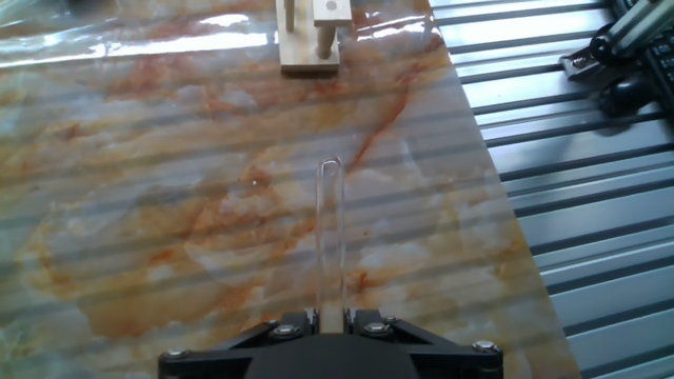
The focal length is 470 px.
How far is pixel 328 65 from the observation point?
508 millimetres

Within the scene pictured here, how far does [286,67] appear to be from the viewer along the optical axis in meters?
0.505

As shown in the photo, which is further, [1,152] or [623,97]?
[623,97]

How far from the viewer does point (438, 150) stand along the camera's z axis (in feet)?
1.638

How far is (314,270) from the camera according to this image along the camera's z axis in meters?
0.438

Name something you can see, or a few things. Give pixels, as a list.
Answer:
- test tube (329,232)
- rack (311,34)

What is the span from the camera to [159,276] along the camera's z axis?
0.421 m

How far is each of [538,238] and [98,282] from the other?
0.414m

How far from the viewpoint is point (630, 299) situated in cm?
46.8

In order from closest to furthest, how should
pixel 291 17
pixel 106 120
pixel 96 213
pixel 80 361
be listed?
pixel 80 361 → pixel 96 213 → pixel 106 120 → pixel 291 17

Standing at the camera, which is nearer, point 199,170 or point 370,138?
point 199,170

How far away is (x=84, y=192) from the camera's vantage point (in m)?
0.439

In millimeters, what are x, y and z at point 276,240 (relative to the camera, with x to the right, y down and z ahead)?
(-59, 52, 445)

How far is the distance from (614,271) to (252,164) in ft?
1.232

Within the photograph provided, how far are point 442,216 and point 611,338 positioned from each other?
0.193 m

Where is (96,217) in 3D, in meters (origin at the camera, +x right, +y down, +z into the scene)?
(-0.220, 0.029, 0.432)

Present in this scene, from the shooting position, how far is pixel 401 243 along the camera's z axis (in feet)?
1.503

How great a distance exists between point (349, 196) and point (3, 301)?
1.021ft
